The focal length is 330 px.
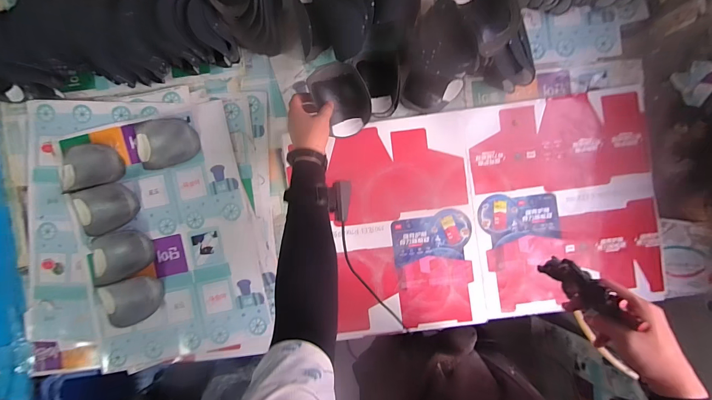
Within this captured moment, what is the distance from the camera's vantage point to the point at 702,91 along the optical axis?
70.7cm

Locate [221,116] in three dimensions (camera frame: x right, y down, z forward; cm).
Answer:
(-30.2, -18.7, 73.5)

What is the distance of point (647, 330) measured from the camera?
385 mm

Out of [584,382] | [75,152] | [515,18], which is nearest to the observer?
[515,18]

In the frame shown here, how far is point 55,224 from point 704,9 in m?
1.424

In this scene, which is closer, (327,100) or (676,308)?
(327,100)

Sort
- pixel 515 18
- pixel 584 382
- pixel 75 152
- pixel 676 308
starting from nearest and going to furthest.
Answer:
pixel 515 18 → pixel 75 152 → pixel 676 308 → pixel 584 382

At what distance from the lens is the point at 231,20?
0.658m

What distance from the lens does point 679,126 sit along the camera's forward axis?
2.439 ft

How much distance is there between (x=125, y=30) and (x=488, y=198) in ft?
2.695

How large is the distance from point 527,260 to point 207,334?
0.741m

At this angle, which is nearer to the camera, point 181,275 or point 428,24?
point 428,24

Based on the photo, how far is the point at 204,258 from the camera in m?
0.744

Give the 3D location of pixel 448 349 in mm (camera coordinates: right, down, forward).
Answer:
(205, 331, 723)

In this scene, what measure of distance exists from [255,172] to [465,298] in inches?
21.60

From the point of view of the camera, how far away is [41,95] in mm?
732

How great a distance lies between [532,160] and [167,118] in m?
0.810

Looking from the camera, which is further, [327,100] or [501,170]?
[501,170]

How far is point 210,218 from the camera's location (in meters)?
0.743

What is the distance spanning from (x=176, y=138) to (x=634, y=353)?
857 millimetres

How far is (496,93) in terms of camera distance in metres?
0.729

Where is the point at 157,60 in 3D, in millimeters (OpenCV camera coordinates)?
(-401, -282, 662)

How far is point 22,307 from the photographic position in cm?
78.1
